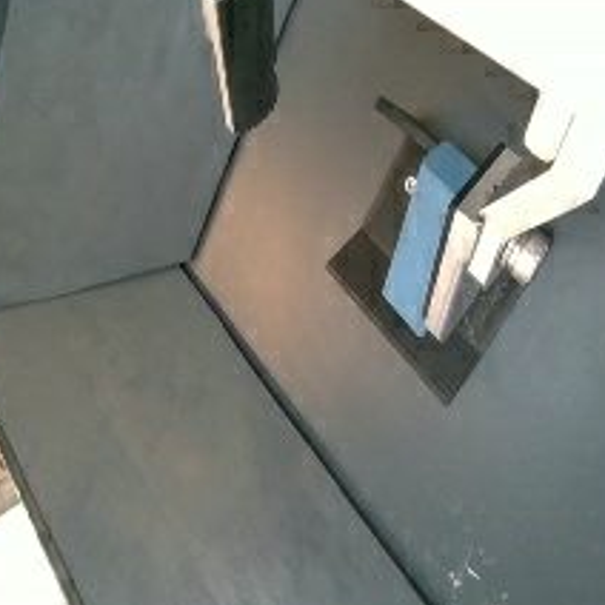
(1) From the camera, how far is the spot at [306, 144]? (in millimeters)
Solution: That's 390 millimeters.
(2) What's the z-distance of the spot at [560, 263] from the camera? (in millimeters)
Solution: Close to 293 millimeters.
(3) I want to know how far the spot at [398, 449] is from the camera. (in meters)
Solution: It's 0.37 meters away.
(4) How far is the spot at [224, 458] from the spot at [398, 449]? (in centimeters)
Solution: It comes to 15 centimeters.
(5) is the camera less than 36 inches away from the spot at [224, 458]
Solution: yep
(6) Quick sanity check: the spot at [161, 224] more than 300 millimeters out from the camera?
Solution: yep
